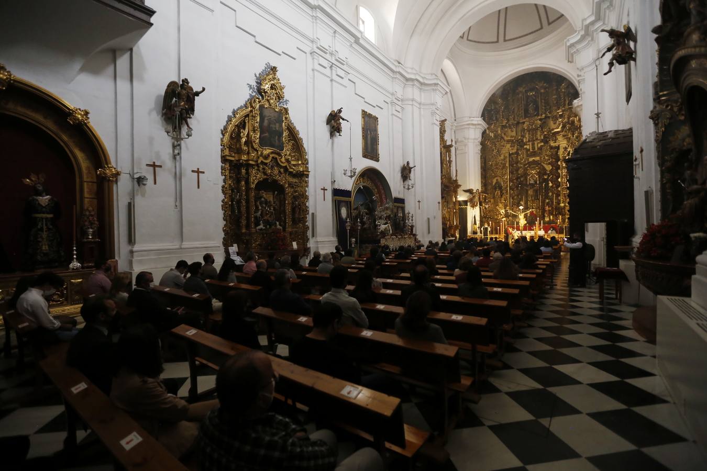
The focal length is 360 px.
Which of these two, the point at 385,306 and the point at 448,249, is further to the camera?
the point at 448,249

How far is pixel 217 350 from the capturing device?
2.67 meters

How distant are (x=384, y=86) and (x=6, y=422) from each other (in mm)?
15776

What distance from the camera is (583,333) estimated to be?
16.4ft

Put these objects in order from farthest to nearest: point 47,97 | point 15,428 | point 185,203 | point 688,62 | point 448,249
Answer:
point 448,249
point 185,203
point 47,97
point 688,62
point 15,428

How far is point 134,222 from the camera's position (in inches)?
277

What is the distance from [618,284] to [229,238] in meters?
8.56

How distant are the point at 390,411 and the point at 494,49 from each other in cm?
2632

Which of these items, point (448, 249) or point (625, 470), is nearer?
point (625, 470)

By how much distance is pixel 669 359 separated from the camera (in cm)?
310

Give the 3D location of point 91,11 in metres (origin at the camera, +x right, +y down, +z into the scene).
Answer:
(-4.19, -3.59, 5.82)

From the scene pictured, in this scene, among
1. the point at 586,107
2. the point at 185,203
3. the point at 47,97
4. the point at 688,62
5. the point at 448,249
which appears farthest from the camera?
the point at 586,107

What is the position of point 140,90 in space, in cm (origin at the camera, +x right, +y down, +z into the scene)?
(-426, -289, 724)

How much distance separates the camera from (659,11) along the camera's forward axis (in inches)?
205

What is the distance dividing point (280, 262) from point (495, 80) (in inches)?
875

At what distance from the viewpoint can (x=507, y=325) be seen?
14.1 ft

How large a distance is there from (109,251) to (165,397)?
6.08 metres

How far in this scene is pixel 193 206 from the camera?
8.17m

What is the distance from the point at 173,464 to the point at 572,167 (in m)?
10.4

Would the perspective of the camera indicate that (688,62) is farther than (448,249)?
No

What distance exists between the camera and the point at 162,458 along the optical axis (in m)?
1.43

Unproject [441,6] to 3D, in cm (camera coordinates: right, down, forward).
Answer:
(398, -1040, 1648)

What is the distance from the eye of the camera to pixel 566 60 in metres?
20.5
